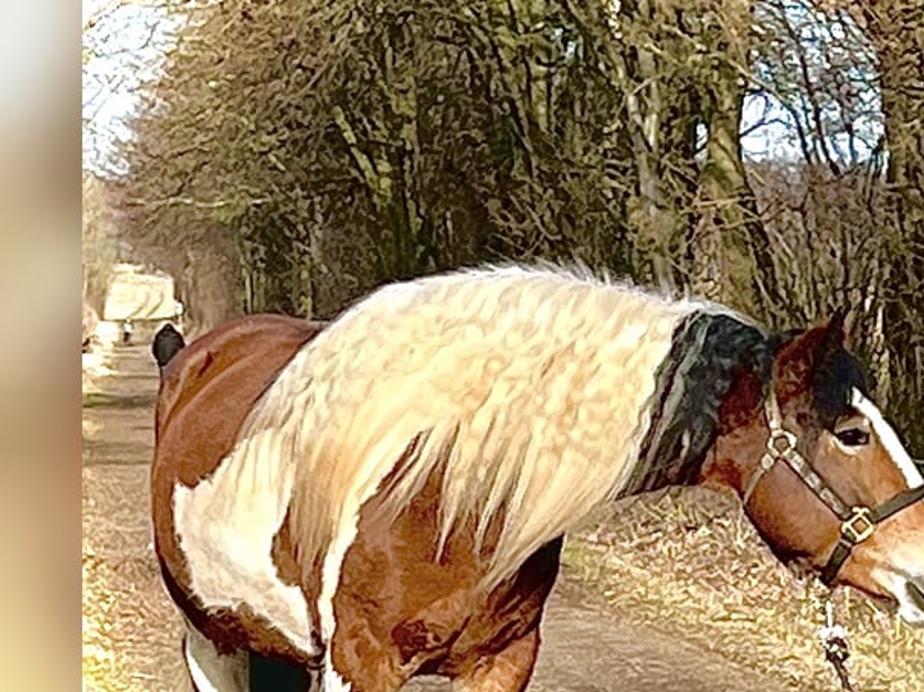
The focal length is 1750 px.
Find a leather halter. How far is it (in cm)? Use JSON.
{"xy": [811, 479], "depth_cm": 335.7}
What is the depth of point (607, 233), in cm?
341.9
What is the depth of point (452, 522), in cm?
334.1
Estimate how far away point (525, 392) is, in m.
3.350
